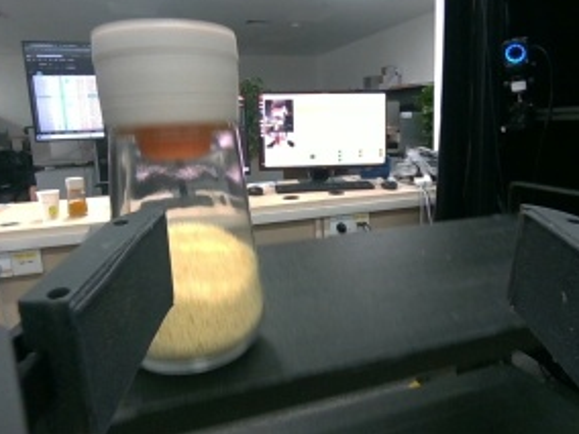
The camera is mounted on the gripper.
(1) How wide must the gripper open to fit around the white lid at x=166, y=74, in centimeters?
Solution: approximately 3.5 centimeters
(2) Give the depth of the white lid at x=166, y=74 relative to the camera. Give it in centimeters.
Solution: approximately 15.6 centimeters
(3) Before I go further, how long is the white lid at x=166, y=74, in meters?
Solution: approximately 0.052 meters
